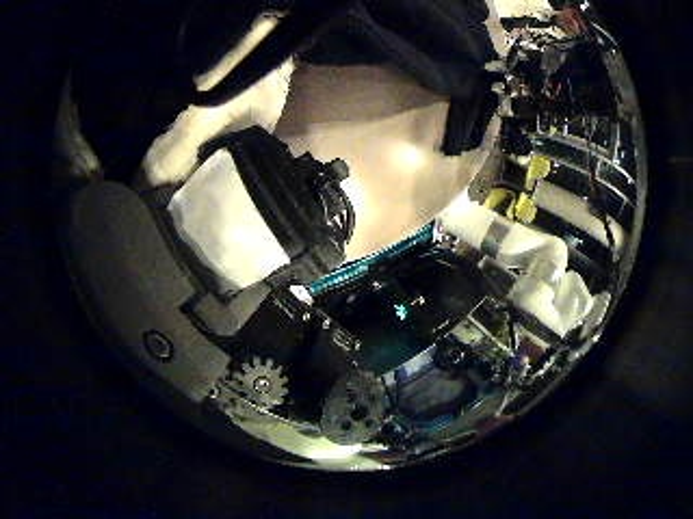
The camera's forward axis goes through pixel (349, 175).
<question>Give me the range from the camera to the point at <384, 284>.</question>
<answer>~29.0cm.</answer>
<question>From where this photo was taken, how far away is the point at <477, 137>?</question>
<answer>~23.0cm.</answer>
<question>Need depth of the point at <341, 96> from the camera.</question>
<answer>~13.6cm.</answer>
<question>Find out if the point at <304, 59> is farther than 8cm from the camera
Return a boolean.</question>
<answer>True</answer>
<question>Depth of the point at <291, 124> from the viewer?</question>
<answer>~12.8cm.</answer>
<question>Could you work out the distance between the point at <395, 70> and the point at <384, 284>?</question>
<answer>~36.1cm.</answer>
